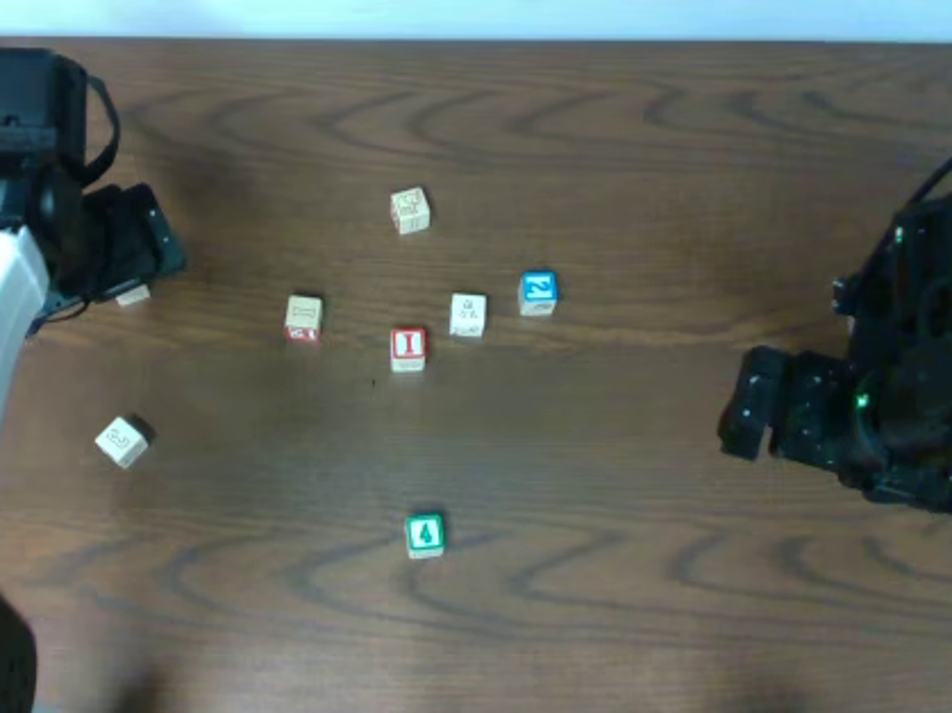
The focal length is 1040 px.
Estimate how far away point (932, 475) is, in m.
0.600
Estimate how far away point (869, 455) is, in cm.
56.8
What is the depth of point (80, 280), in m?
0.680
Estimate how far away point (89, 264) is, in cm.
67.1
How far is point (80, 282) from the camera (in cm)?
68.5
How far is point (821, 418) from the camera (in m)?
0.600
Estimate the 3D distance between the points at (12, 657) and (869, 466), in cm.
46.3
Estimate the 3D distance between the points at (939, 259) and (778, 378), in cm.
13.0
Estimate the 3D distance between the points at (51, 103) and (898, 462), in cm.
51.5
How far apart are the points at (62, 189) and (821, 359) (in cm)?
44.1
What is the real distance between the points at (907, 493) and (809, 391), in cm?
8.1
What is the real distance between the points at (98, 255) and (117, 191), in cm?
6.2
